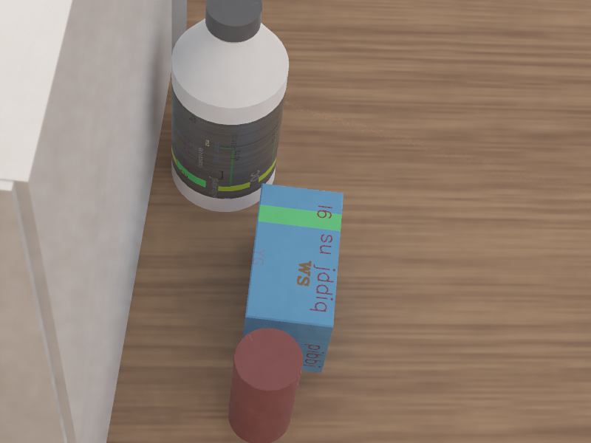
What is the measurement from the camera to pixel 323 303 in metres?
0.635

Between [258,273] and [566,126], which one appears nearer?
[258,273]

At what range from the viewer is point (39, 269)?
38.9cm

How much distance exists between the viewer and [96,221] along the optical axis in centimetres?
50.3

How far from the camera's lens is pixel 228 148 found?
67.4cm

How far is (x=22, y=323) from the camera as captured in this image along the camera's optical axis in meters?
0.417

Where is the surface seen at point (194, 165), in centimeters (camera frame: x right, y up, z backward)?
(-6.0, 3.4, -69.7)

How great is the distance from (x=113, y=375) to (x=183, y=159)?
0.140 metres

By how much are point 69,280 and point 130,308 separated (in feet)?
0.804

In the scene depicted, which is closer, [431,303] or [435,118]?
[431,303]

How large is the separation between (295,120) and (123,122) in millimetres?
231

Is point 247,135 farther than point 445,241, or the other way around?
point 445,241

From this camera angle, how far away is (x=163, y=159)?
0.749 metres

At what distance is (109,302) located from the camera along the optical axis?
586 mm

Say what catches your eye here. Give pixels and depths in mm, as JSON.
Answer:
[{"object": "box", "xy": [296, 267], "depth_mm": 646}, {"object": "cylinder", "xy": [264, 385], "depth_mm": 591}]

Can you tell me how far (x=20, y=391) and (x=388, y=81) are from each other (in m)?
0.408

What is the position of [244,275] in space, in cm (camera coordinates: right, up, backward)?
(-3.1, -3.2, -70.9)

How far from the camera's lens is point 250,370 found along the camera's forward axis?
1.951 feet
